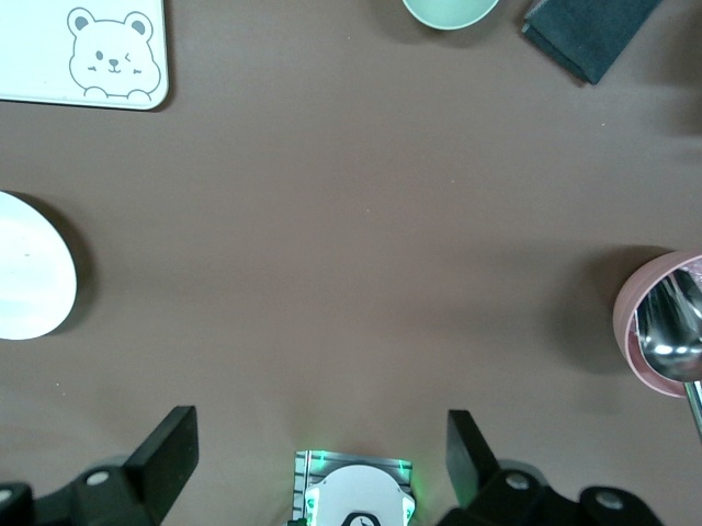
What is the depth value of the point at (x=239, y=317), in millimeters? 626mm
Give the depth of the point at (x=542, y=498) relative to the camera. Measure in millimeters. 100mm
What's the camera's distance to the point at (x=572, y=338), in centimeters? 61.3cm
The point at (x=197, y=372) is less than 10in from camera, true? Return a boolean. false
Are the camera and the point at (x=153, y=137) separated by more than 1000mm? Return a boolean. false
